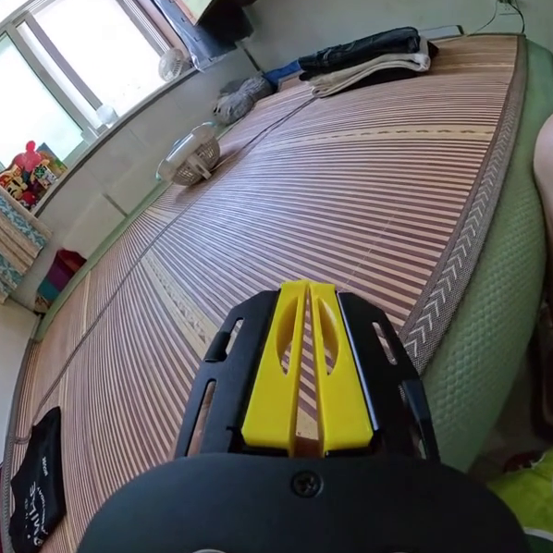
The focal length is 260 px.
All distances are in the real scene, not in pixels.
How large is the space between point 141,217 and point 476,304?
1.689m

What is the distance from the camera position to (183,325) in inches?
18.08

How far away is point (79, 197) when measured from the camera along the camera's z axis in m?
1.665

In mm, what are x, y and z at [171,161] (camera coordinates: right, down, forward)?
(-475, -512, 1059)

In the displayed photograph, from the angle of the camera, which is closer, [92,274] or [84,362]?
[84,362]

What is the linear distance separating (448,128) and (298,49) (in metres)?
2.033

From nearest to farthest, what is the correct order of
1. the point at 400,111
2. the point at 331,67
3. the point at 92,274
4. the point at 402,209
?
the point at 402,209, the point at 400,111, the point at 331,67, the point at 92,274

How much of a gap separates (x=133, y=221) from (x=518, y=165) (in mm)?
1867

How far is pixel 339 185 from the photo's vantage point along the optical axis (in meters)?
0.463

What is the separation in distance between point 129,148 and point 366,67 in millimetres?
1852

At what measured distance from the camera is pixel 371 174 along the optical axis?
43.2 cm

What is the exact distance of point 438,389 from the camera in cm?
20.1

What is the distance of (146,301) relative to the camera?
608 millimetres

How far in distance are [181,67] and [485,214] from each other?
259.8 cm

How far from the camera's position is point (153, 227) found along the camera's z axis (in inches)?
42.20

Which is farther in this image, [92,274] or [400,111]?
[92,274]

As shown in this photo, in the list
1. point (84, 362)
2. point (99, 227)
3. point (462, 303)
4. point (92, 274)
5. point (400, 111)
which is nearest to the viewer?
point (462, 303)

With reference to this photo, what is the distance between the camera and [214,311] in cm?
43.3

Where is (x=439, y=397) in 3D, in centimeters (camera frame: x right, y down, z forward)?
(15.2, 11.3, 19.8)

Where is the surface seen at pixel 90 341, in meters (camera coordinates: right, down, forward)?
(-0.627, 0.210, 0.733)

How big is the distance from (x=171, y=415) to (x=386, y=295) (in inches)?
13.30

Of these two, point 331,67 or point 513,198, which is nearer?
point 513,198

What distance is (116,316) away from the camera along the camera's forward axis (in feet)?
2.250
